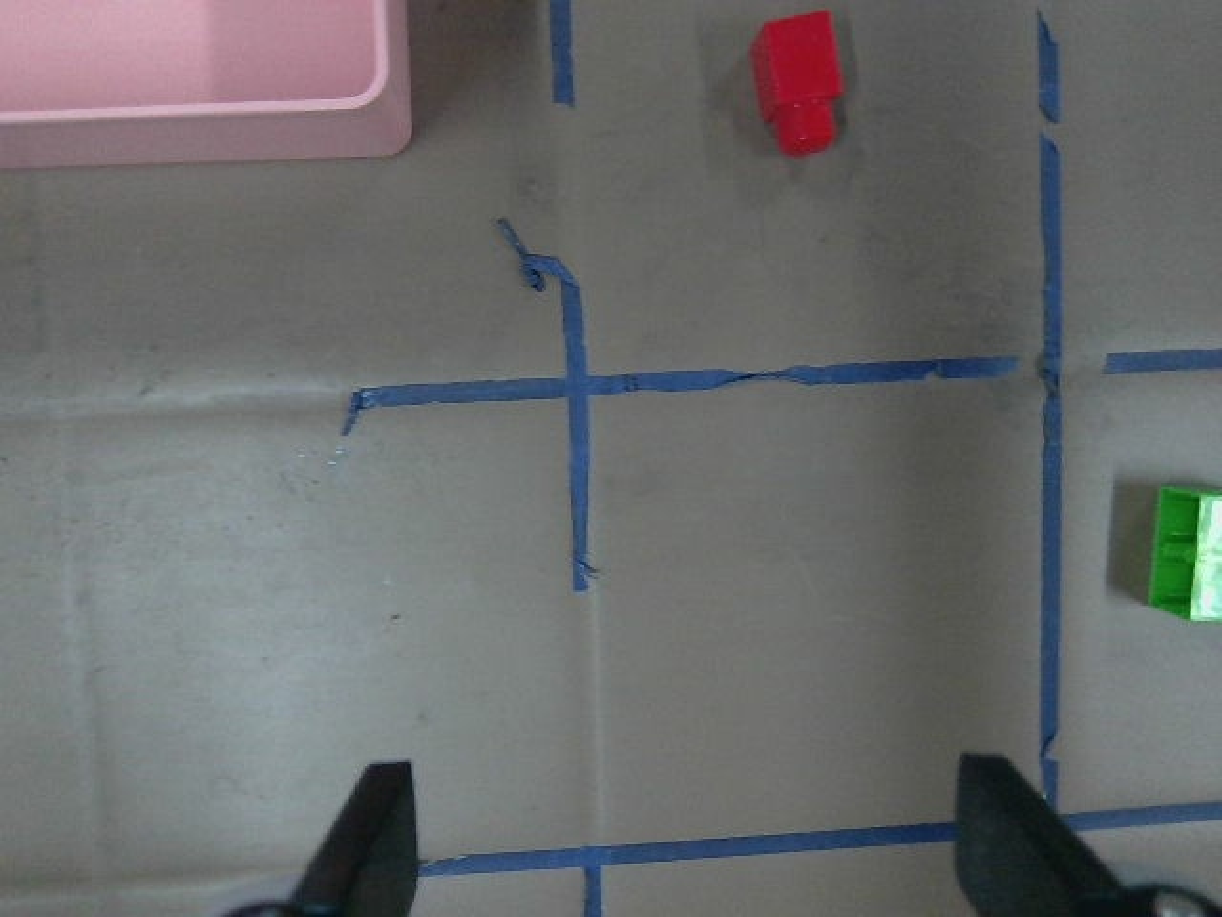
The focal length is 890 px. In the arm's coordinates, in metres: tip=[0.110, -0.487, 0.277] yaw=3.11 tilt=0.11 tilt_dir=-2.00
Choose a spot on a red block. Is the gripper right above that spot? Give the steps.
Red block: at (795, 58)
Where the gripper would land: (617, 568)
Offset right in the image ≈ 0.082 m
Offset up in the image ≈ 0.233 m
Image right, in the arm's axes = (cos(yaw), sin(yaw)) = (cos(3.11), sin(3.11)) = (-1.000, 0.032)
Image up, in the arm's axes = (-sin(yaw), cos(yaw)) = (-0.032, -1.000)
Move = offset right × image right + offset up × image up = 0.082 × (-1.000, 0.032) + 0.233 × (-0.032, -1.000) = (-0.089, -0.230) m
Target = tip + move = (0.110, -0.487) + (-0.089, -0.230) = (0.021, -0.717) m
Distance to move = √((-0.089)² + (-0.230)²) = 0.247 m
Lined up (within 0.02 m)? 0.247 ≥ 0.02, so no
